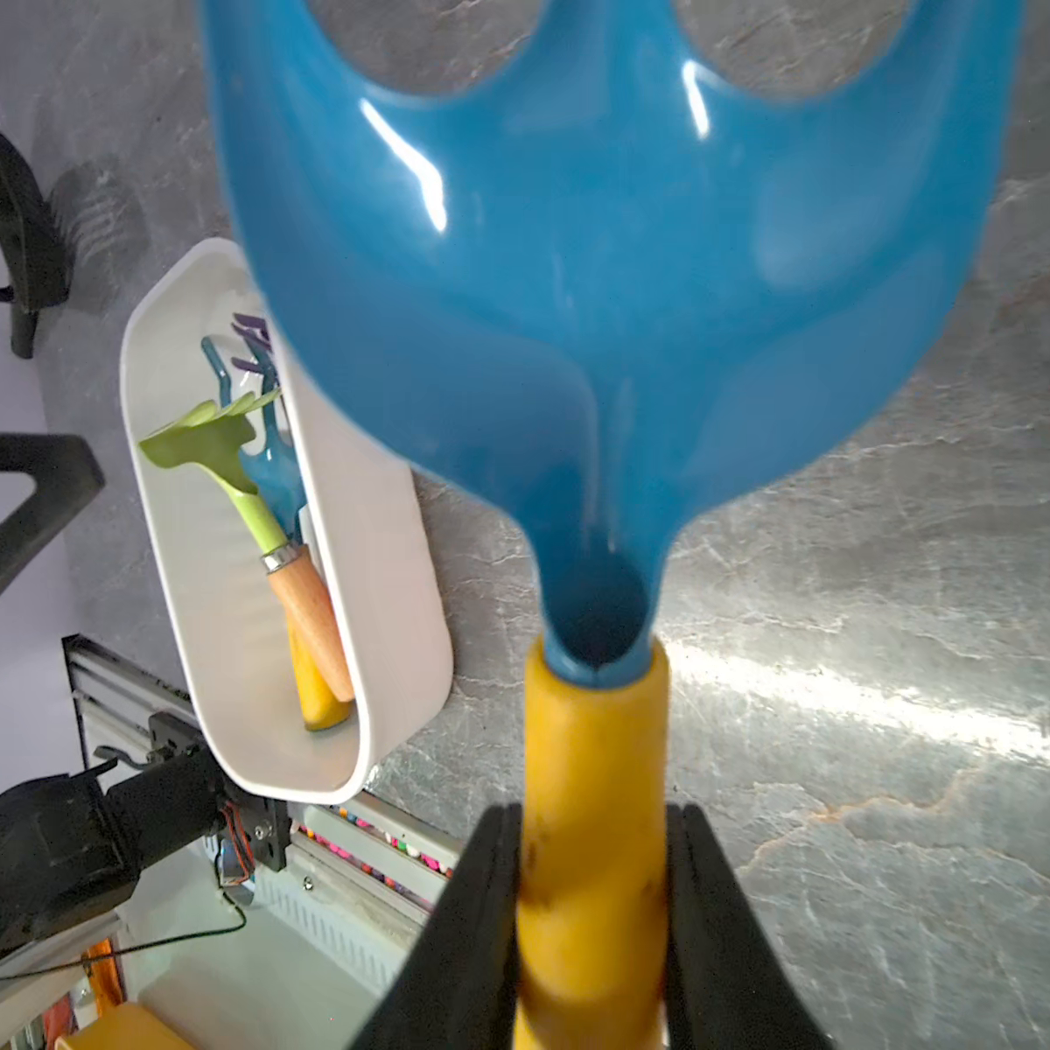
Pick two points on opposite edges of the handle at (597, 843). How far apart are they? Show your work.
Physical size ~ 1.7 cm
Opposite edges: (520, 843), (665, 844)
Size in pixels = sqrt((665 - 520)**2 + (844 - 843)**2) = 145 px
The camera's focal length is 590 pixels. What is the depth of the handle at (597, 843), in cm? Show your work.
Depth = focal length * physical size / size in pixels = 590 * 1.7 / 145 = 6.9 cm
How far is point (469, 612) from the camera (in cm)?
29.7
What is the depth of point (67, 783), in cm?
40.0
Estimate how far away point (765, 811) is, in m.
0.226
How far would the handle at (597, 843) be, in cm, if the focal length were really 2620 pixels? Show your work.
Depth = focal length * physical size / size in pixels = 2620 * 1.7 / 145 = 30.7 cm
